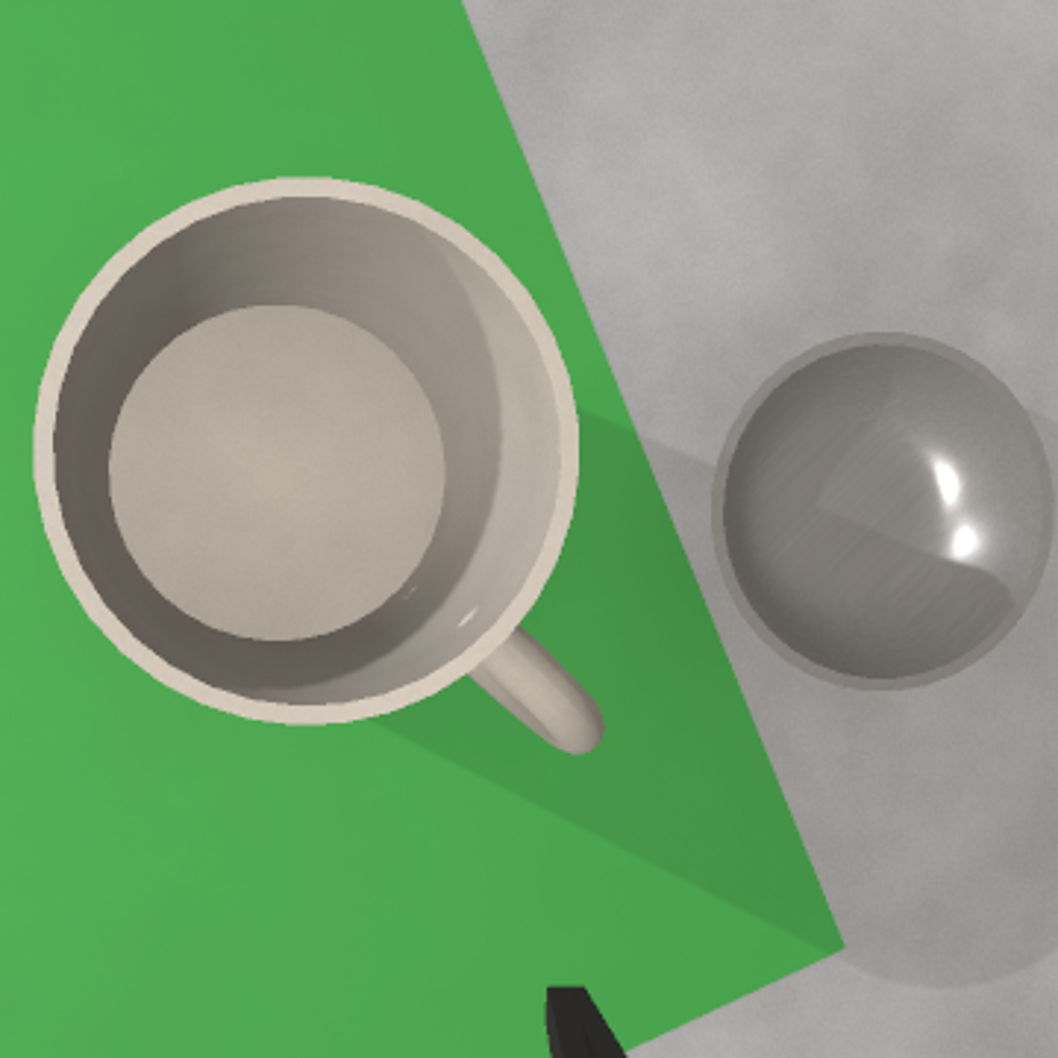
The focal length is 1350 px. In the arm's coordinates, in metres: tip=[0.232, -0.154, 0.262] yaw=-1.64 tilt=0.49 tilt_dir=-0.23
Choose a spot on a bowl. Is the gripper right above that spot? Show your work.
Bowl: at (883, 512)
Going straight down, the gripper lands at: (189, 727)
Error right in the image: about 0.170 m
Error up in the image: about 0.051 m
Image right, in the arm's axes = (cos(yaw), sin(yaw)) = (cos(-1.64), sin(-1.64)) = (-0.069, -0.998)
Image up, in the arm's axes = (-sin(yaw), cos(yaw)) = (0.998, -0.069)
Move = error right * image right + error up * image up = 0.170 * (-0.069, -0.998) + 0.051 * (0.998, -0.069) = (0.039, -0.173) m
Target = tip + move = (0.232, -0.154) + (0.039, -0.173) = (0.271, -0.327) m
Length of the move = sqrt(0.039^2 + (-0.173)^2) = 0.177 m
Lined up (within 0.02 m)? 0.177 >= 0.02, so no
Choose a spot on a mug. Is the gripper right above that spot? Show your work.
Mug: at (315, 459)
Going straight down, the gripper lands at: (189, 727)
Error right in the image: about 0.030 m
Error up in the image: about 0.064 m
Image right, in the arm's axes = (cos(yaw), sin(yaw)) = (cos(-1.64), sin(-1.64)) = (-0.069, -0.998)
Image up, in the arm's axes = (-sin(yaw), cos(yaw)) = (0.998, -0.069)
Move = error right * image right + error up * image up = 0.030 * (-0.069, -0.998) + 0.064 * (0.998, -0.069) = (0.062, -0.034) m
Target = tip + move = (0.232, -0.154) + (0.062, -0.034) = (0.294, -0.188) m
Length of the move = sqrt(0.062^2 + (-0.034)^2) = 0.071 m
Lined up (within 0.02 m)? 0.071 >= 0.02, so no
